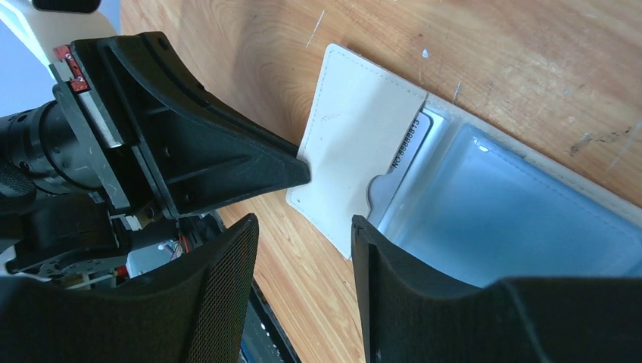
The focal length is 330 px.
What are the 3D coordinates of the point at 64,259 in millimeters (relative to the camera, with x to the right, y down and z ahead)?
(-230, 72, 293)

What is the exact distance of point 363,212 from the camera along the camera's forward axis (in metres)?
0.169

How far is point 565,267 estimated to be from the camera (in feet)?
0.351

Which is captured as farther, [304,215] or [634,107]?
[304,215]

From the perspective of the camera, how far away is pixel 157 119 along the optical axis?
176mm

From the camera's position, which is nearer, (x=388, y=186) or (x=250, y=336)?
(x=388, y=186)

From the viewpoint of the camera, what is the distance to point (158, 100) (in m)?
0.164

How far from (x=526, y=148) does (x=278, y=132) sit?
0.150 meters

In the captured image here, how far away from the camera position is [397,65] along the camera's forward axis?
0.145 m

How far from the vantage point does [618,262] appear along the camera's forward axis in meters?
0.098

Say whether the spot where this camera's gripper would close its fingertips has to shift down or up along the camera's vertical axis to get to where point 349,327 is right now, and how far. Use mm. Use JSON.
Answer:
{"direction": "down", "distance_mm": 74}

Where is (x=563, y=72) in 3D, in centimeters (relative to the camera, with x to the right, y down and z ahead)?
(7.7, -3.4, 10.1)

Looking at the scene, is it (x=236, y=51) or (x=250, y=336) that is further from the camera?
(x=250, y=336)

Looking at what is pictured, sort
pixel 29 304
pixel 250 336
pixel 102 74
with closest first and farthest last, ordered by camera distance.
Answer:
1. pixel 29 304
2. pixel 102 74
3. pixel 250 336

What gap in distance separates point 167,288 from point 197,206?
5.25 inches

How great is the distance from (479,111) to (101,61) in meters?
0.173

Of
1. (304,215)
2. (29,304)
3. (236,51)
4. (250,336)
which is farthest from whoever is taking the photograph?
(250,336)

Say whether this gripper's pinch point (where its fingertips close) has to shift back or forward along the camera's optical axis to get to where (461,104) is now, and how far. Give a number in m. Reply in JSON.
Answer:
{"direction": "back", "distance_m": 0.022}

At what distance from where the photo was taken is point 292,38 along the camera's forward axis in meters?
0.194

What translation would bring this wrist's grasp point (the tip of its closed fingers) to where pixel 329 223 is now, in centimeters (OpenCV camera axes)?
(1.3, 0.6, 4.2)

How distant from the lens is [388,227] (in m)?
0.158

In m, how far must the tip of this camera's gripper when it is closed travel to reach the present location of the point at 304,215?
0.059

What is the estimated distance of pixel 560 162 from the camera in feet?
0.349

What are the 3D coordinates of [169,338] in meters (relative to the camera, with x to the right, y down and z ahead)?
(-0.027, 0.029, 0.060)

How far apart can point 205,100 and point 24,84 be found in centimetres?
49.1

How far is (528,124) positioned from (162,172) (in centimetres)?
17.2
